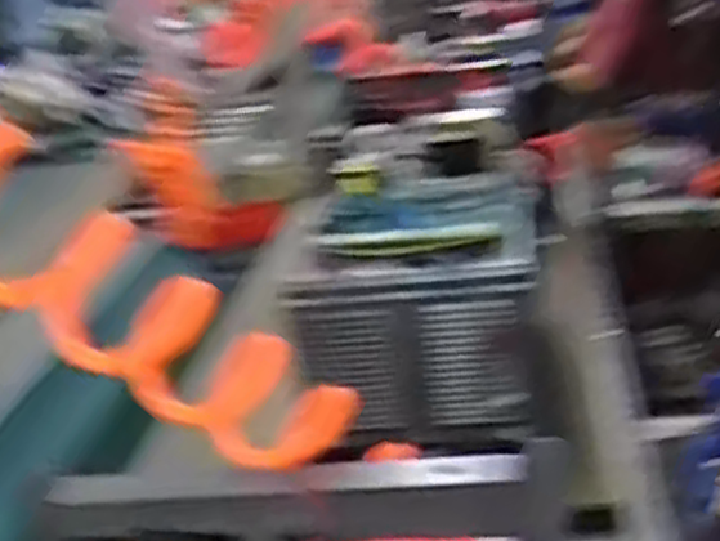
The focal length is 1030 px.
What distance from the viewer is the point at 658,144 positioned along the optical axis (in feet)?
7.090

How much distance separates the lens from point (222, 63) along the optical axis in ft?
7.077

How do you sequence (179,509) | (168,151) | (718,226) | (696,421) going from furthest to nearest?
(718,226), (168,151), (696,421), (179,509)

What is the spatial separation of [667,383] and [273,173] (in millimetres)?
1205

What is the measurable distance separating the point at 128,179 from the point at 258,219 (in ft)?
2.019

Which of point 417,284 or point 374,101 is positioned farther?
point 374,101

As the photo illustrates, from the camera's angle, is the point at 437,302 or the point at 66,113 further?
the point at 66,113

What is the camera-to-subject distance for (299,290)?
1.184m

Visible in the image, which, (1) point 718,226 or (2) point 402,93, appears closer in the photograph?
(2) point 402,93

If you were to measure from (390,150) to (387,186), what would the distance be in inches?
4.23

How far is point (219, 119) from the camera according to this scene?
275.6cm

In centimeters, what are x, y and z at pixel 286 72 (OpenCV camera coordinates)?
(-16.5, -44.7, 235.4)

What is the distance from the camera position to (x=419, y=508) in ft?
1.693

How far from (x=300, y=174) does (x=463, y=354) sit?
160.7cm

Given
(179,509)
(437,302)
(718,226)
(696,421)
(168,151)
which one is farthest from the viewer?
(718,226)

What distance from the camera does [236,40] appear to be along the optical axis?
206.9 cm

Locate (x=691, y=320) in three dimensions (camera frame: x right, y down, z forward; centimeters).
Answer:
(79.3, 11.8, 241.3)

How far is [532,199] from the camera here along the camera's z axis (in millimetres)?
1402

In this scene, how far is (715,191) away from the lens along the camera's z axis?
204.4 cm

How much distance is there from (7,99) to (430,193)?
705 millimetres

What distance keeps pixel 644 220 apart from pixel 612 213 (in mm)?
106

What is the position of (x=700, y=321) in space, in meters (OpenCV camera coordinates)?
(0.807, 0.120, 2.389)

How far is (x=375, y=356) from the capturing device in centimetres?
119.7
